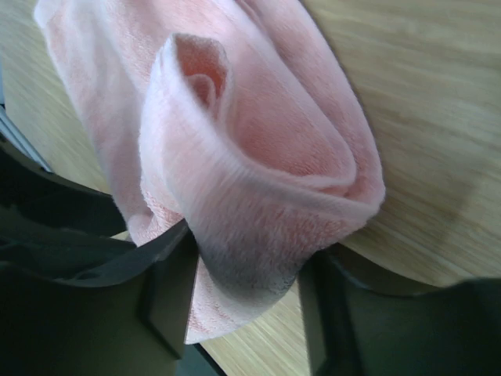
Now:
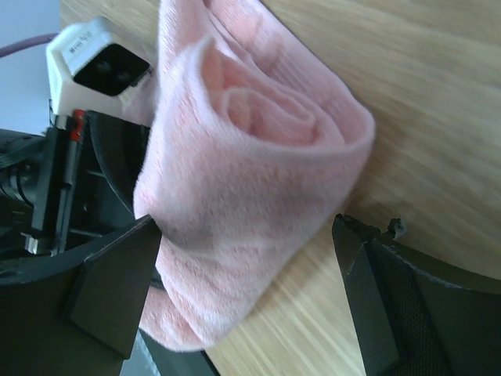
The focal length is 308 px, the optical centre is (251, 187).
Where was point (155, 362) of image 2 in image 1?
hidden
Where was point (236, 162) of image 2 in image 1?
moved
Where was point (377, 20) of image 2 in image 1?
out of view
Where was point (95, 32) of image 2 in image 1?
out of view
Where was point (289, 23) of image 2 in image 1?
out of view
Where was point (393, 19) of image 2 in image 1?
out of view
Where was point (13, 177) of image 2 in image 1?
out of view
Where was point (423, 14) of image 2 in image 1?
out of view
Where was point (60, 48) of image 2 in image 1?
out of view
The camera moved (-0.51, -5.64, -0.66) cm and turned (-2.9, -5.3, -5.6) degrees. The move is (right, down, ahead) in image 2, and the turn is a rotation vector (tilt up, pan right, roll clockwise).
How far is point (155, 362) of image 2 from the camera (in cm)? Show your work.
In image 1: hidden, so can't triangulate
Estimated depth ≈ 35.1 cm
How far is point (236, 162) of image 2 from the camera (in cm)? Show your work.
In image 1: it moved, so can't triangulate
Estimated depth ≈ 11.2 cm
